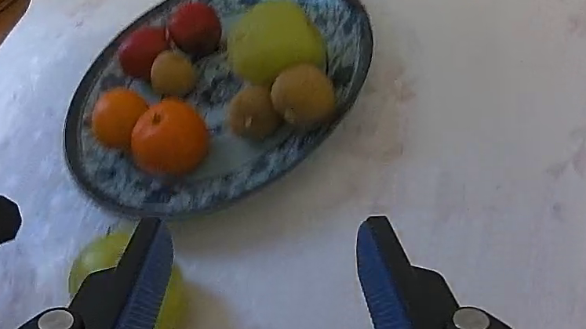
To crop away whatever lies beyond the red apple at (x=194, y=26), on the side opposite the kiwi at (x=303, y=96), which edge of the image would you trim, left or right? Left.
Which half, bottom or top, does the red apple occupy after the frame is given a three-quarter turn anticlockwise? Top.
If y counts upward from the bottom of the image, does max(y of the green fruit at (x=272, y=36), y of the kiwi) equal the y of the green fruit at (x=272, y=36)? Yes.
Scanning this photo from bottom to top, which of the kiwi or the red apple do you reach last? The red apple.
